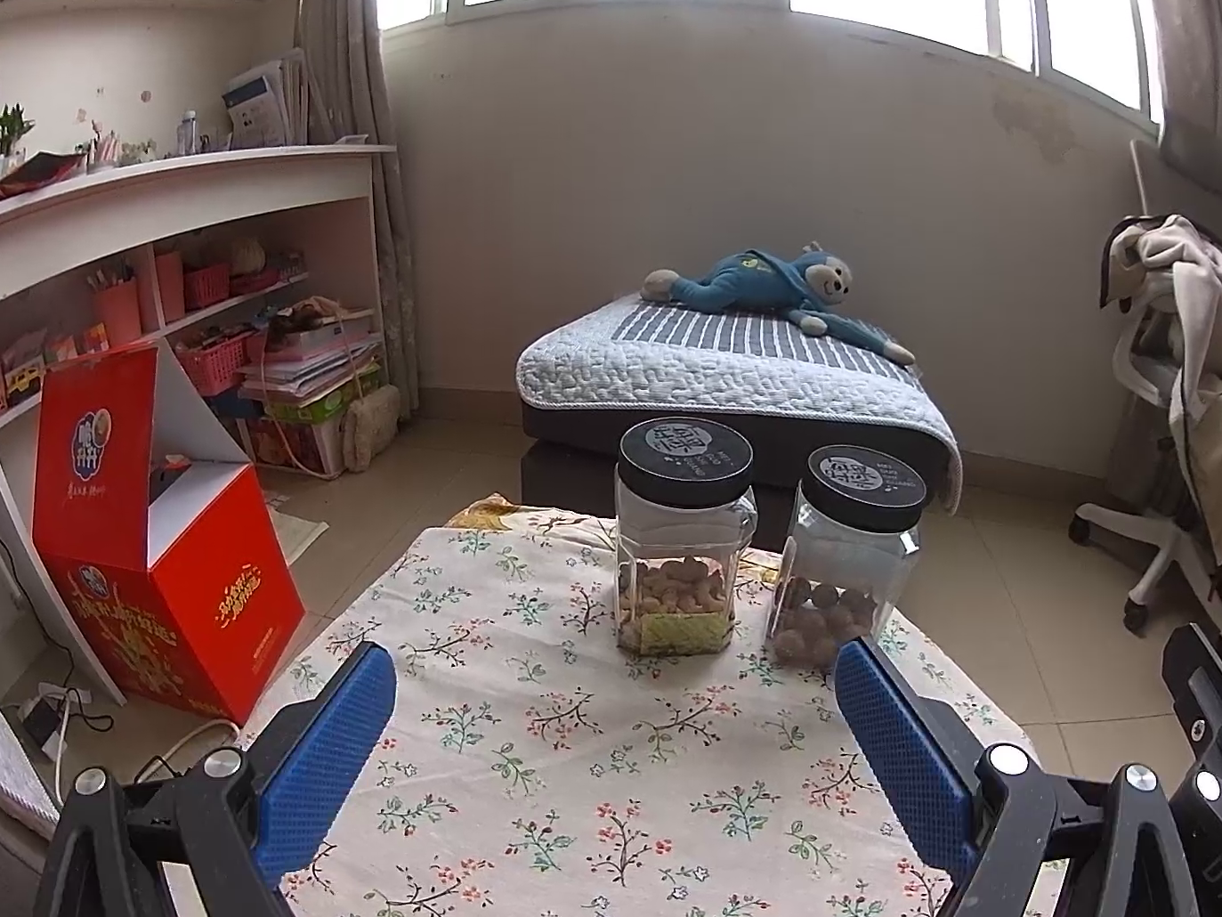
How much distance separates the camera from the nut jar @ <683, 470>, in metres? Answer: That's 0.346 m.
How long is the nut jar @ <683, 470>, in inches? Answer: I'd say 7.1 in.
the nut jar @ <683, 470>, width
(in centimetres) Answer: Close to 9.2 cm.
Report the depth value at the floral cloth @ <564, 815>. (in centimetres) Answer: The camera is 30.0 cm from the floral cloth @ <564, 815>.
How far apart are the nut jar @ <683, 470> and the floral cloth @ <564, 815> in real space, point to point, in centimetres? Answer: About 23.3 cm.
